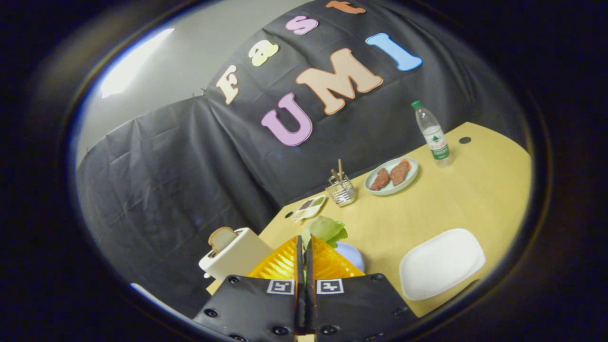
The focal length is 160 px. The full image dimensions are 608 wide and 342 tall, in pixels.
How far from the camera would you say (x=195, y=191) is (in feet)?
2.580

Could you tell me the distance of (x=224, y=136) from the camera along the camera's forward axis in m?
1.086

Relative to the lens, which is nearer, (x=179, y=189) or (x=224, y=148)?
(x=179, y=189)

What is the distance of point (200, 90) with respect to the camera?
42.01 inches

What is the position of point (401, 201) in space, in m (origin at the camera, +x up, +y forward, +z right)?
(-0.079, 0.378, 0.262)

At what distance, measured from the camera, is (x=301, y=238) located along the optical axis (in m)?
0.135

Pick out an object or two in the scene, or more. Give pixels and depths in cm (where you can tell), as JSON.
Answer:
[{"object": "clear water bottle", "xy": [432, 133]}, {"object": "pale blue plate", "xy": [354, 256], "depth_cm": 27.9}, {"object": "pale wooden table", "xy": [456, 199]}, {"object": "small white dish", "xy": [309, 207], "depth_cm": 70.3}, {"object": "leafy greens", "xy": [325, 229]}, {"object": "empty white rectangular tray", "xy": [441, 263]}]

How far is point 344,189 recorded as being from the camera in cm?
55.5

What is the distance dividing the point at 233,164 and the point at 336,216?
86.8 centimetres

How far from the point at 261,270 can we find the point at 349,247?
28.3cm

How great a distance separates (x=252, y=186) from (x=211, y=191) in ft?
1.027

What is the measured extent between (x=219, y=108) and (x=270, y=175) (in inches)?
32.47

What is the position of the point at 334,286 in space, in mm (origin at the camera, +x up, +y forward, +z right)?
(-65, 60, 13)

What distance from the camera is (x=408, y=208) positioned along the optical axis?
0.336 metres

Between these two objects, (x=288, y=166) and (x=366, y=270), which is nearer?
(x=366, y=270)

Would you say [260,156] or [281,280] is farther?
[260,156]

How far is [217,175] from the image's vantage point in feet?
3.079

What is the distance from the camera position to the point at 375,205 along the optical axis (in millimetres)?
441
